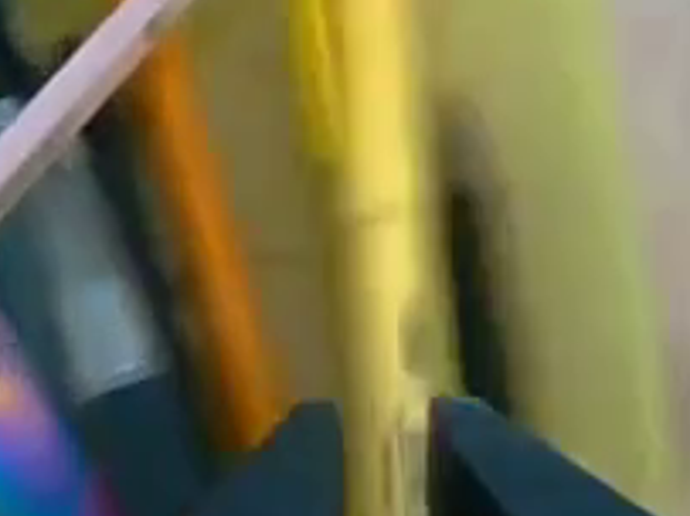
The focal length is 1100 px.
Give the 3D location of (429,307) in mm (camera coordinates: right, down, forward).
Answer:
(12, 7, 163)

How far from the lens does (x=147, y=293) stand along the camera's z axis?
0.145m

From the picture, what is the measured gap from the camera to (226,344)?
152mm

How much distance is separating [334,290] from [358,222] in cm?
1.1

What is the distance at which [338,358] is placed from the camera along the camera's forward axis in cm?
16.6

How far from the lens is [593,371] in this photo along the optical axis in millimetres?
176

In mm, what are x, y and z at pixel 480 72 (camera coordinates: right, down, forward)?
(22, -30, 182)

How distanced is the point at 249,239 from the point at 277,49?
3.2 cm

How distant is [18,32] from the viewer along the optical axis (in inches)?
6.20

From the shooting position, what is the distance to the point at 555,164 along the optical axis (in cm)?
18.2

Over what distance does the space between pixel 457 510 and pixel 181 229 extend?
81 mm

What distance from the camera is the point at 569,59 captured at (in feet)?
0.609

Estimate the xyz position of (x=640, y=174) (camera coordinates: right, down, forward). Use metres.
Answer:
(0.047, -0.014, 0.184)

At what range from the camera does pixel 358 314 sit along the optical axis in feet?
0.529

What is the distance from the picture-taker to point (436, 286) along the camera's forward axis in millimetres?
165
